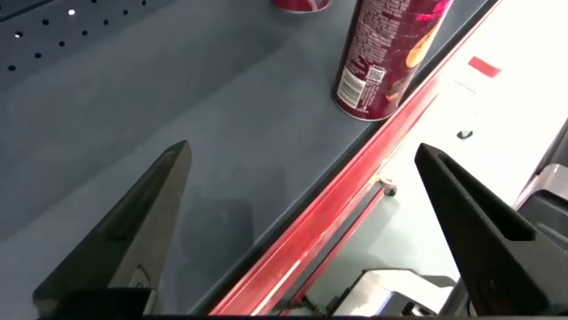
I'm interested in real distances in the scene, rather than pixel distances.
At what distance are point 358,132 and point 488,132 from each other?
1.586 metres

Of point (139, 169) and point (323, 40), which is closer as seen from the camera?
point (139, 169)

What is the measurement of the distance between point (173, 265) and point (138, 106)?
157 millimetres

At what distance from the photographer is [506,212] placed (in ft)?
0.291

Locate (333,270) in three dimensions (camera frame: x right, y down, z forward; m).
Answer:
(0.191, 0.399, 1.110)

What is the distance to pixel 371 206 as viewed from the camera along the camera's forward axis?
1177 mm

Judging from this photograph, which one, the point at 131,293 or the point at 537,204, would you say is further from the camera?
the point at 537,204

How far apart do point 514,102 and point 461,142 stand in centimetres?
48.6

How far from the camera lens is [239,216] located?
22.6 centimetres

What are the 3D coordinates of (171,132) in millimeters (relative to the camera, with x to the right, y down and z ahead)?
(-101, -30, 263)

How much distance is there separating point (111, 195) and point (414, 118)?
0.303 metres

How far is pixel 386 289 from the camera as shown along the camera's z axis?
2.917 feet

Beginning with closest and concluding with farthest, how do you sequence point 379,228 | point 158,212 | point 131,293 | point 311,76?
1. point 131,293
2. point 158,212
3. point 311,76
4. point 379,228

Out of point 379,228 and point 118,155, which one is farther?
point 379,228

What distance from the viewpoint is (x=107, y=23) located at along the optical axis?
0.316m

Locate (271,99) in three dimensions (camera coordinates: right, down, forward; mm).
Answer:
(-12, -65, 286)

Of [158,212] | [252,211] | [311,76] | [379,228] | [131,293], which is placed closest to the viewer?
[131,293]

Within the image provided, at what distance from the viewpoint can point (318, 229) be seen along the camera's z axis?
0.249 m

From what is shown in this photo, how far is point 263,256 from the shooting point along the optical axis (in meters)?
0.214

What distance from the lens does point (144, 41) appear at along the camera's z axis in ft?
1.053

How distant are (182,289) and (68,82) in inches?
9.40

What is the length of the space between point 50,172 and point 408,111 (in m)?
0.335

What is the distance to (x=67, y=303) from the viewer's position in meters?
0.064
